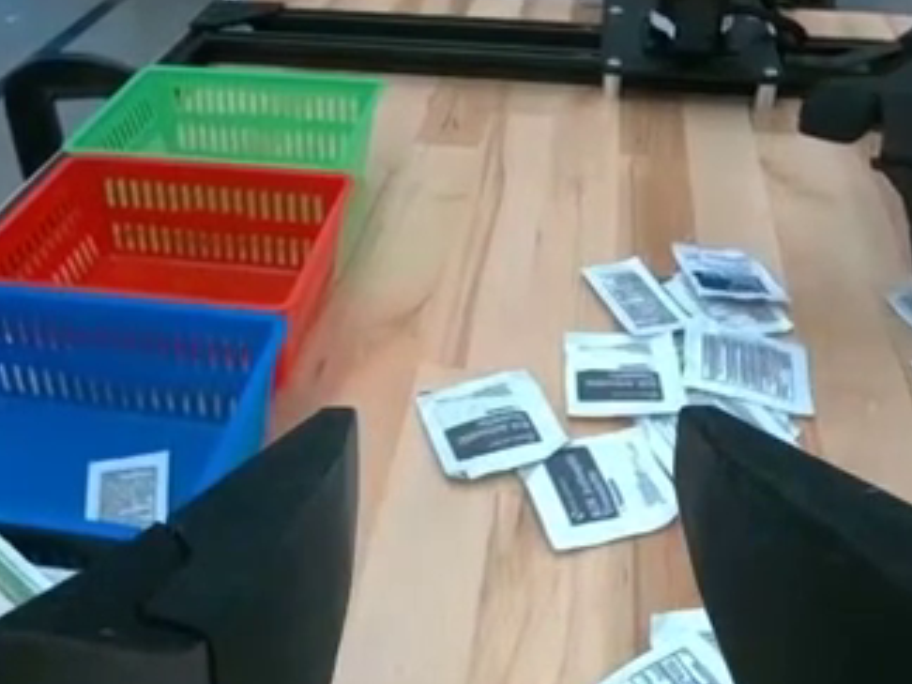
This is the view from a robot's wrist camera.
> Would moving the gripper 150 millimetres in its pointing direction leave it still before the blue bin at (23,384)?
Yes.
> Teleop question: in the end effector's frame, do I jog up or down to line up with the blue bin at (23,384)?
Down.
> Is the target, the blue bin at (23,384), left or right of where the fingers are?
Left.
